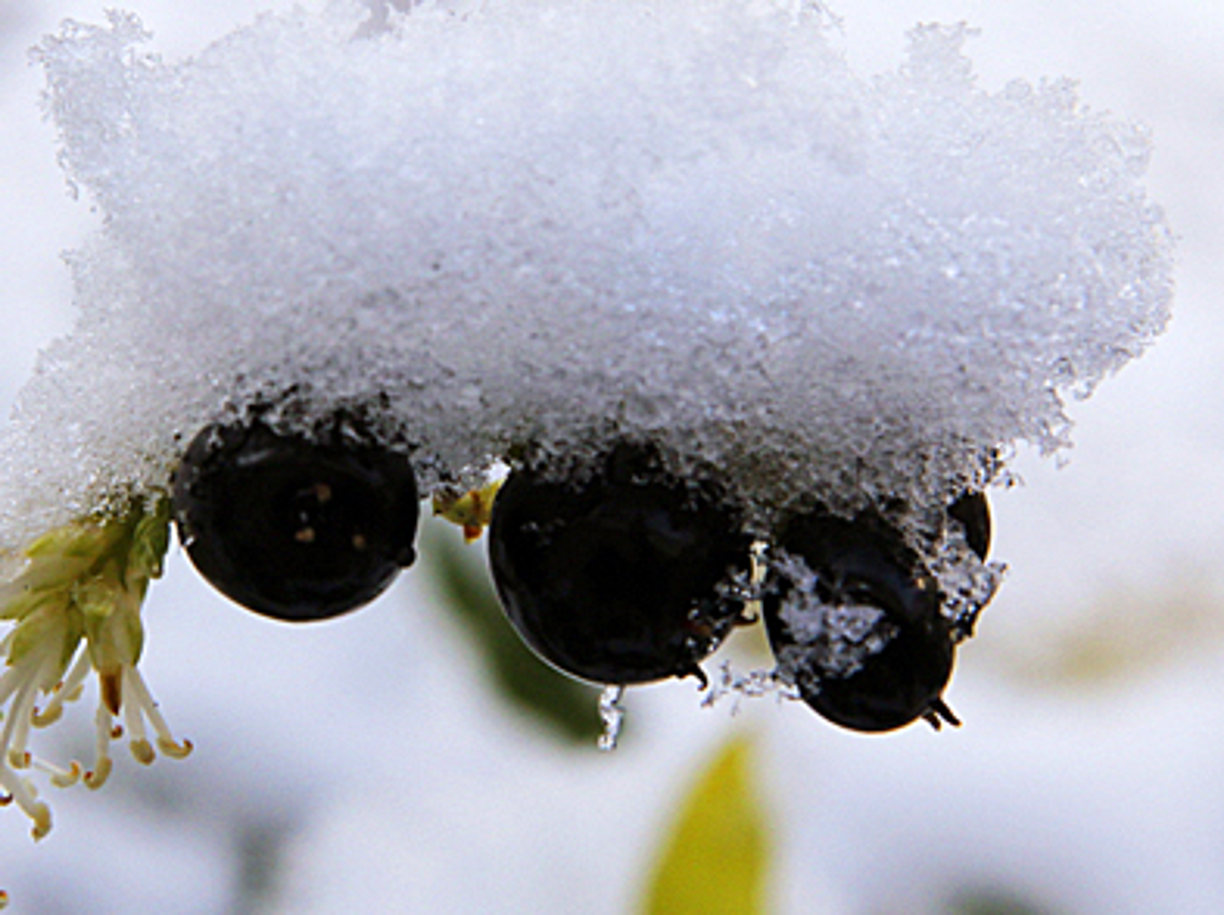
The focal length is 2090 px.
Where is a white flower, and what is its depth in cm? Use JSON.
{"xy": [63, 645], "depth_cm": 8.9}
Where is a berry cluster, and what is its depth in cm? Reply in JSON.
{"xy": [593, 564], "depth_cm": 7.3}
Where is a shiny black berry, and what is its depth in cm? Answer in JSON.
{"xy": [618, 567], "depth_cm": 7.3}
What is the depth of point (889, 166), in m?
0.072
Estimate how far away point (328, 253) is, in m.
0.070
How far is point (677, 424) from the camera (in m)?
0.071
